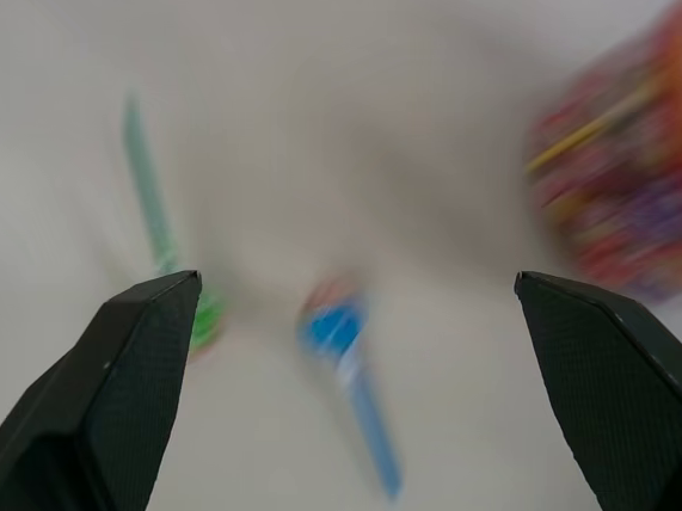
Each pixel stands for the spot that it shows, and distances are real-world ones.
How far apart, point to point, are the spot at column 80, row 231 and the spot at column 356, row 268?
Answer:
Somewhere around 99 mm.
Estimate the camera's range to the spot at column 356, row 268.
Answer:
Roughly 184 mm from the viewpoint.
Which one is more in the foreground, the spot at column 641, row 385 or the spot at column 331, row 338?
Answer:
The spot at column 641, row 385, by the look of it.
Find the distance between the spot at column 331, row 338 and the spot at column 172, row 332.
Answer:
Best guess: 99 mm.
